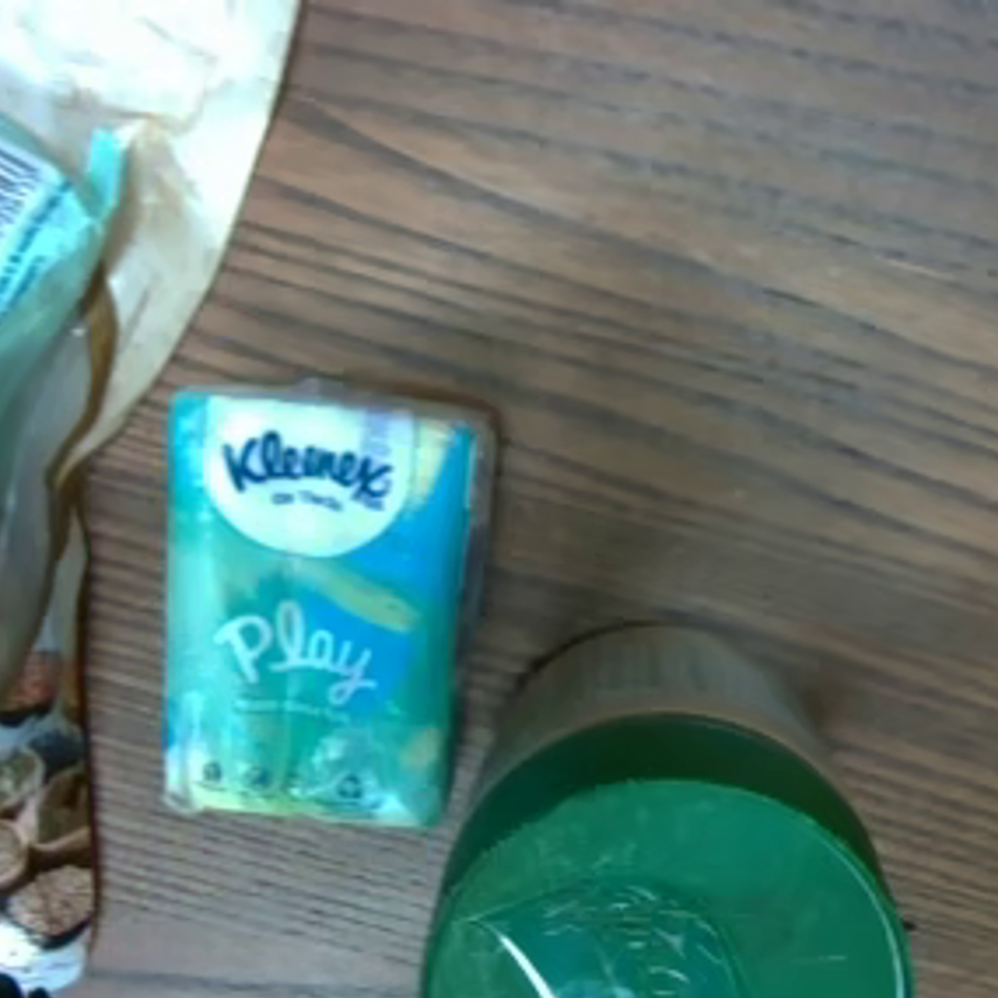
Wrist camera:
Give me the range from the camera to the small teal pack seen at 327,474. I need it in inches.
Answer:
8 in
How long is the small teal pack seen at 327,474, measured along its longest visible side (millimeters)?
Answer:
75 mm
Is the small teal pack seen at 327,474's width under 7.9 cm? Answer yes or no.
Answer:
yes
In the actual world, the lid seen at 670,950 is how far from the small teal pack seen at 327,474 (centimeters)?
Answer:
10 cm
